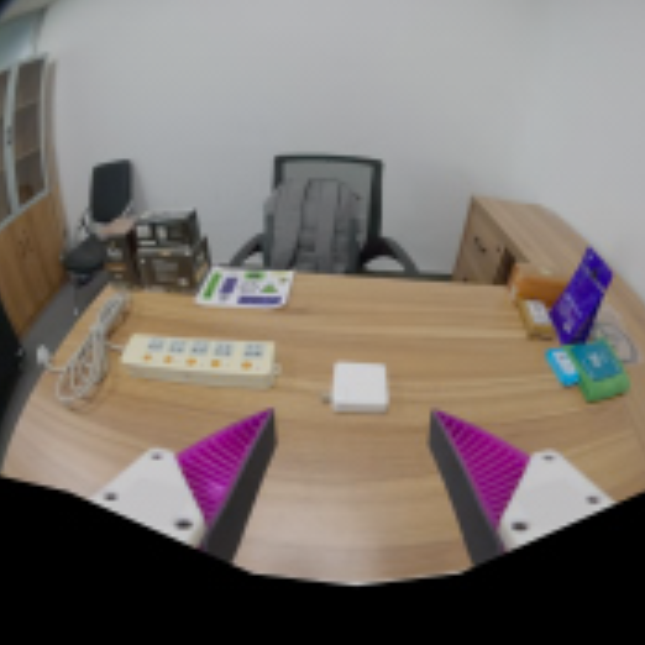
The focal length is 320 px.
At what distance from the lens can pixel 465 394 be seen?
0.47m

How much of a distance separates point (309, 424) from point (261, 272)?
0.40 meters

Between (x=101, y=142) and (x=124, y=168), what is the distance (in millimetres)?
327

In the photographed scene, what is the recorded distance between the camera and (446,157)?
1.46m

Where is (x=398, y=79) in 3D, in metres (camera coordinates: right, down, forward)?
(0.345, -1.182, 1.227)

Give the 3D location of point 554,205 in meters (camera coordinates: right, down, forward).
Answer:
(1.125, -0.553, 1.210)

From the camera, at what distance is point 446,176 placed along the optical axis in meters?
1.53

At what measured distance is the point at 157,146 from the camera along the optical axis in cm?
147.5

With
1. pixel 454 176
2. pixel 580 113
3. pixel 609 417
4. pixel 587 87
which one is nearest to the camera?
pixel 609 417

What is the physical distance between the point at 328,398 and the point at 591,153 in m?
1.43

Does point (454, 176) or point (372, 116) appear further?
point (454, 176)

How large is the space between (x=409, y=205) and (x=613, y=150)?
1.14 m

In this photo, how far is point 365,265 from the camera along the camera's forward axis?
48.67 inches

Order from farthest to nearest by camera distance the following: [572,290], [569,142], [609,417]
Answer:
[569,142] → [572,290] → [609,417]

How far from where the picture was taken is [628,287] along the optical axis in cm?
72.9

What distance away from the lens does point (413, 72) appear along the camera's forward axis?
3.905 feet

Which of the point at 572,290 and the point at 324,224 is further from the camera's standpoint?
the point at 324,224

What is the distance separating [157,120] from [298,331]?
5.419ft

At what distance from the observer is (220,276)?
0.70 metres

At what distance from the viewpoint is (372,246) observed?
1188 mm

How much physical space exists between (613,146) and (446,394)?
4.062ft

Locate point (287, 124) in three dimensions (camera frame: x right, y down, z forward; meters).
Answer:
(-0.202, -0.988, 1.411)

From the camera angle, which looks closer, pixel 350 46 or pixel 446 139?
pixel 350 46
